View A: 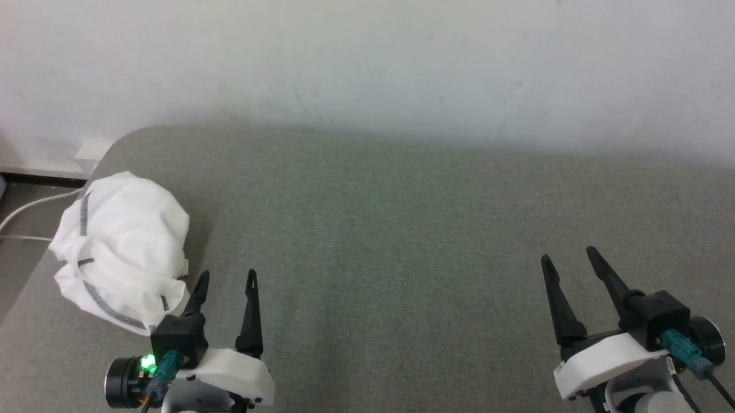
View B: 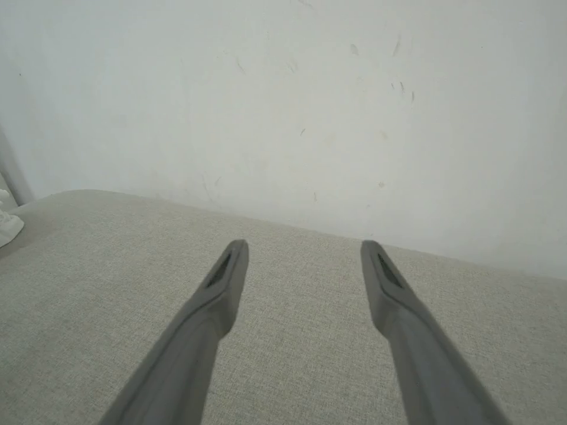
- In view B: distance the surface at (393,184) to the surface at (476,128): 152 millimeters
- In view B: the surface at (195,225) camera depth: 462 millimeters
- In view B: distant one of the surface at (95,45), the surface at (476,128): the surface at (95,45)
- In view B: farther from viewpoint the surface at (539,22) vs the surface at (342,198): the surface at (342,198)
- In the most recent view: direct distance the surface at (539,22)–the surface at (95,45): 774 millimeters
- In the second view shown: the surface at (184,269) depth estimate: 350 millimeters
